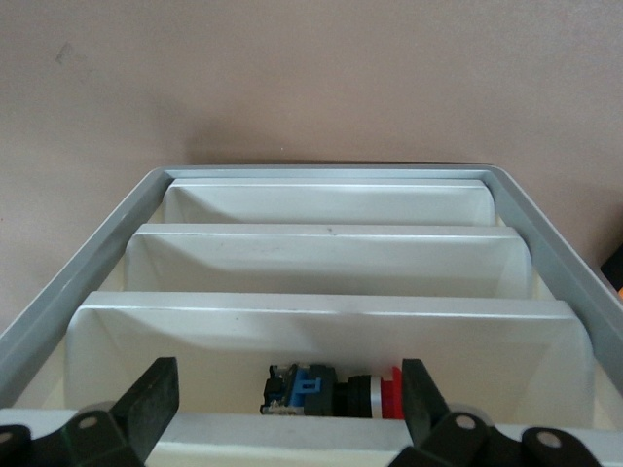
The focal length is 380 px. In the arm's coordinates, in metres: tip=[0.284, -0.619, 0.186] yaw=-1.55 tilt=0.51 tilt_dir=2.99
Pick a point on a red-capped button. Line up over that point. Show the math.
Red-capped button: pixel (336, 390)
Where the gripper would land: (300, 322)
Error right in the picture ≈ 0.020 m
Error up in the picture ≈ -0.044 m
Picture right, in the arm's axes = (cos(yaw), sin(yaw)) = (cos(-1.55), sin(-1.55)) = (0.021, -1.000)
Picture up, in the arm's axes = (-sin(yaw), cos(yaw)) = (1.000, 0.021)
Move = error right * picture right + error up * picture up = 0.020 * (0.021, -1.000) + (-0.044) * (1.000, 0.021) = (-0.044, -0.021) m
Goal = tip + move = (0.284, -0.619) + (-0.044, -0.021) = (0.240, -0.640) m
Distance to move = sqrt((-0.044)^2 + (-0.021)^2) = 0.049 m
Lined up already (within 0.02 m)? 0.049 >= 0.02, so no
